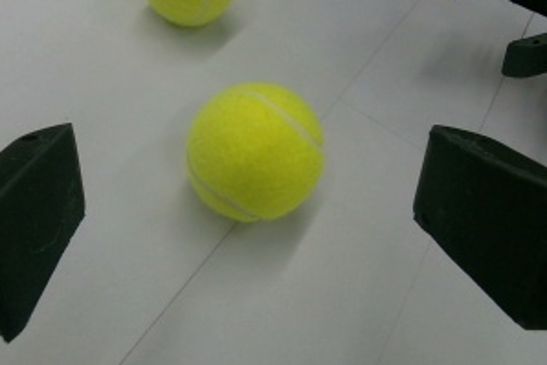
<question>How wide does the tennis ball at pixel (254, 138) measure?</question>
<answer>6.0 cm</answer>
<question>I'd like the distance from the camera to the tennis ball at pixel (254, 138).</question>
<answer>16.5 cm</answer>
